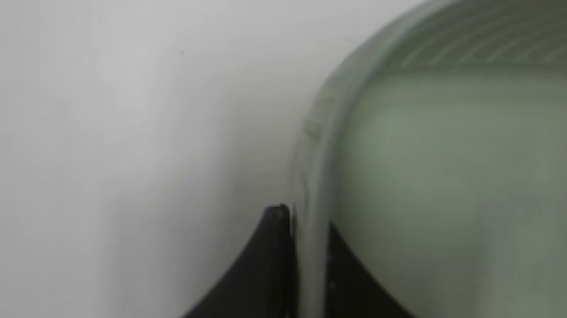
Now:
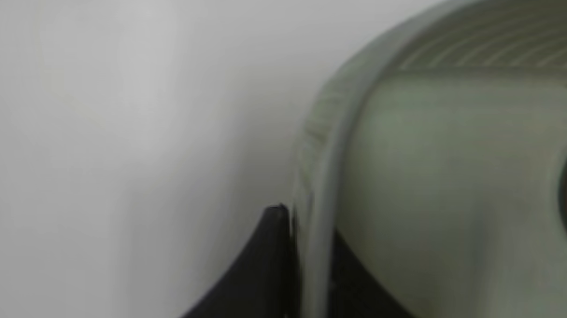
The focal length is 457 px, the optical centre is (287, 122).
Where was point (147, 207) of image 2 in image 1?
[172, 175]
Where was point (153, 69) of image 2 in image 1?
[178, 32]
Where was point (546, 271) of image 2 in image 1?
out of view
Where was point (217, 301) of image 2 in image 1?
on the gripper
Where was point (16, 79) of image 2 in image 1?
[37, 41]
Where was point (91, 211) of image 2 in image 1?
[114, 178]
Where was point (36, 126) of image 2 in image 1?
[58, 90]
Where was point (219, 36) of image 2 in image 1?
out of view
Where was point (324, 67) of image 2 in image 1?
[351, 30]
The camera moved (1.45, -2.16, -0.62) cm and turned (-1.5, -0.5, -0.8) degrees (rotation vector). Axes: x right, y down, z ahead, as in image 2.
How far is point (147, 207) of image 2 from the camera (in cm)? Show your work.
Same point in image 1: (172, 175)
Lens distortion: small
Without the rotation = (172, 175) rotated by (1.5, 0.5, 0.8) degrees = (176, 161)
Shift in y = 161 - 207 = -46 px
Pixels from centre = 161 - 122 = 39 px
Depth = (focal length * move down - pixels from centre * move ahead) / shift = (457 * (-2.16) - 39 * (-0.62)) / (-46) = (-987.12 - (-24.18)) / (-46) = -962.94 / (-46) = 20.9 cm
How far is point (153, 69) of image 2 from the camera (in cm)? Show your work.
Same point in image 1: (178, 32)
Lens distortion: small
Without the rotation = (178, 32) rotated by (1.5, 0.5, 0.8) degrees = (183, 18)
Shift in y = 18 - 69 = -51 px
Pixels from centre = 18 - 122 = -104 px
Depth = (focal length * move down - pixels from centre * move ahead) / shift = (457 * (-2.16) - (-104) * (-0.62)) / (-51) = (-987.12 - 64.48) / (-51) = -1051.6 / (-51) = 20.6 cm
